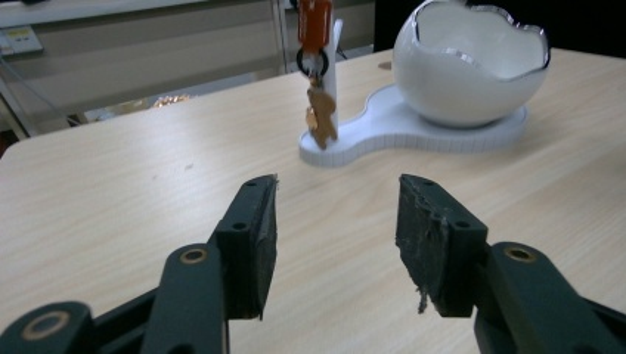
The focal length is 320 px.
* **nearer to lens (the point at (310, 149) / the point at (310, 21)):** the point at (310, 21)
* **the point at (219, 31) depth from viewpoint:** 155 cm
* **line length the point at (541, 90) to the post near (332, 75):** 31 cm
* **the keychain near (319, 111) observed depth:** 27 cm
* **depth difference (the point at (541, 90) farther than the point at (316, 192)):** 14 cm
* **the post near (332, 75) vs the point at (265, 56) farther:** the point at (265, 56)
* **the point at (387, 338) depth value:** 16 cm
